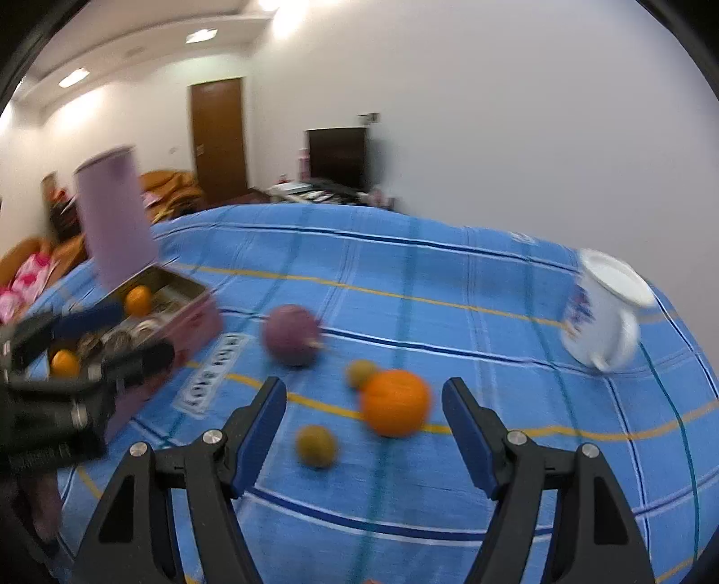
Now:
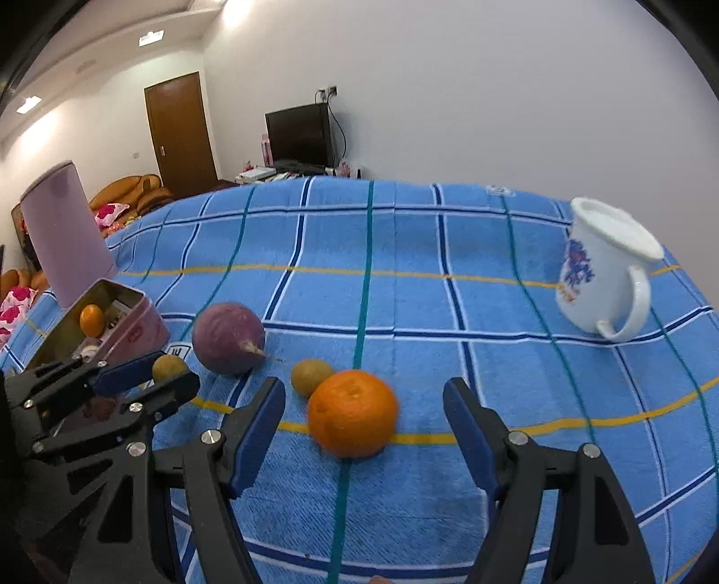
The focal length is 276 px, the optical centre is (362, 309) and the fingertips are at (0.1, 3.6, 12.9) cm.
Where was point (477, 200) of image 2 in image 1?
[504, 246]
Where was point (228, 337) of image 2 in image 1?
[299, 333]
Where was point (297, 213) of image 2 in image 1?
[347, 237]
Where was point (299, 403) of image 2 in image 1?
[348, 393]
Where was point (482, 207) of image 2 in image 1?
[508, 252]
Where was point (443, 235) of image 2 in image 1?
[474, 273]
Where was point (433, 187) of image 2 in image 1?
[467, 230]
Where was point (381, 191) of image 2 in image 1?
[422, 228]
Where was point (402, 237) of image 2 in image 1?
[439, 271]
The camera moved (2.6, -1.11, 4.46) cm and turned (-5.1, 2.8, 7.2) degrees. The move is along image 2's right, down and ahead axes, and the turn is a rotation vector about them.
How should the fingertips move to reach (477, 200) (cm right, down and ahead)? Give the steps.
In image 1: (504, 246)
Lens distortion: too large to triangulate
Depth by eye: about 26.8 cm
Right of the camera: about 12.7 cm
Down from the camera: about -12.0 cm
Offset = (right, down, depth) - fingertips = (12.7, -12.0, 26.8) - (0.1, 3.6, 12.9) = (12.6, -15.6, 13.9) cm
If I closed now, would that point be between the fingertips? no
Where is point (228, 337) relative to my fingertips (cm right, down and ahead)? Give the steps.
In image 1: (299, 333)
Lens distortion: too large to triangulate
Depth by eye: about 15.6 cm
Right of the camera: about -8.3 cm
Down from the camera: about 1.7 cm
Offset = (right, down, depth) - fingertips = (-8.3, 1.7, 15.6) - (0.1, 3.6, 12.9) = (-8.4, -1.9, 2.7) cm
If I closed now, would that point be between the fingertips? no
